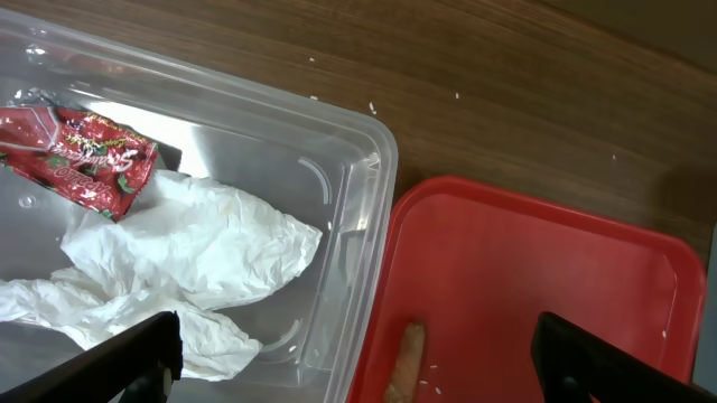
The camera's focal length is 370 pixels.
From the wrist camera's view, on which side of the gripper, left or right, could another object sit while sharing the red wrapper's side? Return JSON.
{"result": "left"}
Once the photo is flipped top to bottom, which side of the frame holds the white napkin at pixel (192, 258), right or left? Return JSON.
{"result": "left"}
